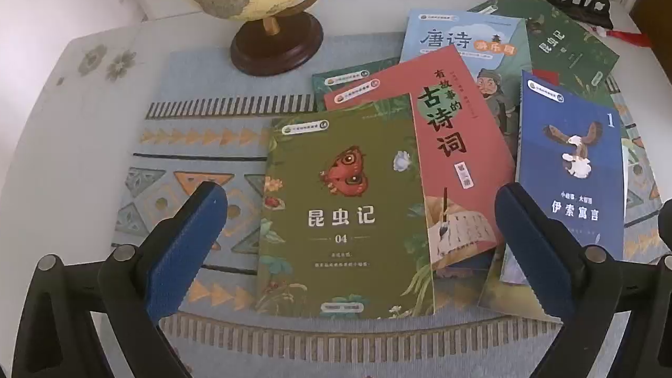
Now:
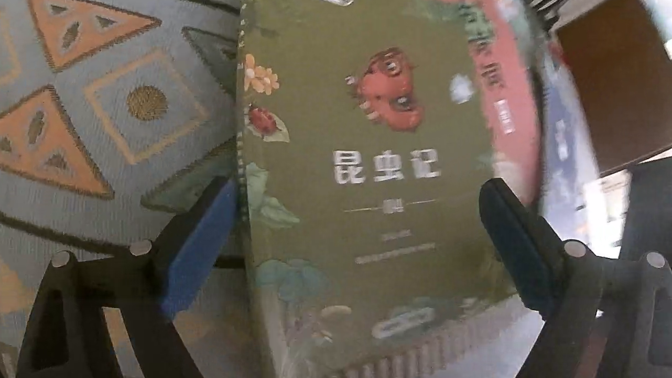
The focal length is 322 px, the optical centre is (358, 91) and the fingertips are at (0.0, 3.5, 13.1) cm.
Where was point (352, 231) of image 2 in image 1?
[313, 249]
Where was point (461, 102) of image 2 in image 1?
[401, 170]
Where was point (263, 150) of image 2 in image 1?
[271, 213]
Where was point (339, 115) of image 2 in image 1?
[313, 192]
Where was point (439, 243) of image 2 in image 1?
[370, 263]
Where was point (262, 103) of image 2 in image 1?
[273, 195]
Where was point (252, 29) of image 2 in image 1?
[270, 164]
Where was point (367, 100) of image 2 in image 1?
[331, 182]
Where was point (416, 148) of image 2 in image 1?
[360, 205]
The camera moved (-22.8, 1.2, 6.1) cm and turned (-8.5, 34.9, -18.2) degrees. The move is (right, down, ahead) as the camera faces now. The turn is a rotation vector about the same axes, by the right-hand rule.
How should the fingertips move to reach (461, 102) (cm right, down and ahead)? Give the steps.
In image 1: (401, 170)
Lens distortion: small
Without the rotation = (401, 170) rotated by (8.5, -34.9, 18.2) degrees = (173, 103)
Parallax in x = 173 - 461 = -288 px
Pixels from centre = 173 - 358 = -185 px
Depth = (focal length * move right - pixels from centre * move ahead) / parallax = (322 * (-22.8) - (-185) * 6.1) / (-288) = (-7341.6 - (-1128.5)) / (-288) = -6213.1 / (-288) = 21.6 cm
Right of the camera ~ 7.1 cm
Down from the camera ~ 0.8 cm
From the fingertips = (right, down, depth) - fingertips = (7.1, 0.8, 21.6) - (0.0, 3.5, 13.1) = (7.1, -2.7, 8.5) cm
Is that point where the fingertips would close? no
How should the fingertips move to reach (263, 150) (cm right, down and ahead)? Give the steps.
In image 1: (271, 213)
Lens distortion: too large to triangulate
Estimated depth ~ 13.3 cm
Right of the camera ~ -4.1 cm
Down from the camera ~ 2.6 cm
From the fingertips = (right, down, depth) - fingertips = (-4.1, 2.6, 13.3) - (0.0, 3.5, 13.1) = (-4.1, -0.9, 0.2) cm
Is that point where the fingertips would close? maybe
